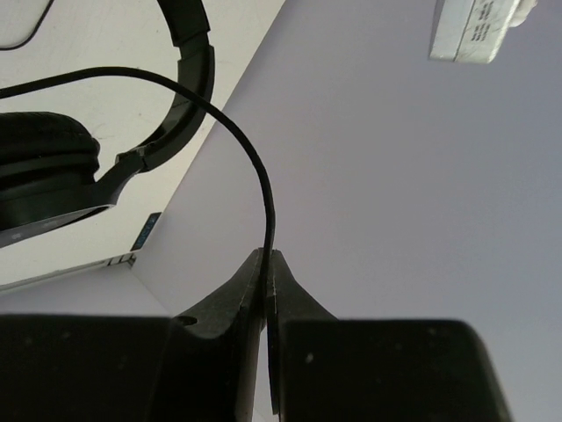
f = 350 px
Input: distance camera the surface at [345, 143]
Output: 578 mm.
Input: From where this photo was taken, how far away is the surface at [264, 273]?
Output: 110 mm.
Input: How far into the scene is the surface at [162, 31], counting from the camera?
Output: 445 mm.
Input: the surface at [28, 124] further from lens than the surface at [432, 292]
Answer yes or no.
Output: No.
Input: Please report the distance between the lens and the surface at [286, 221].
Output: 636 mm.
